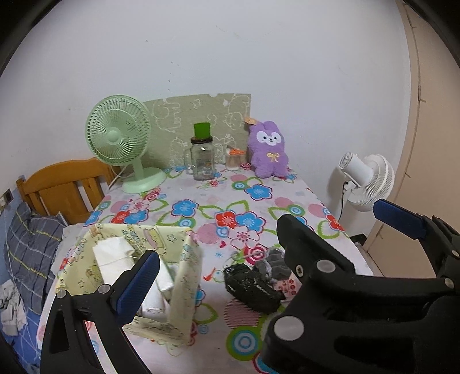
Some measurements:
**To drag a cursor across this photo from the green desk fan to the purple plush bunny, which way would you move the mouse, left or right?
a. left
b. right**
b.

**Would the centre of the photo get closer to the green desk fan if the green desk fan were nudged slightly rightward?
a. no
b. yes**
b.

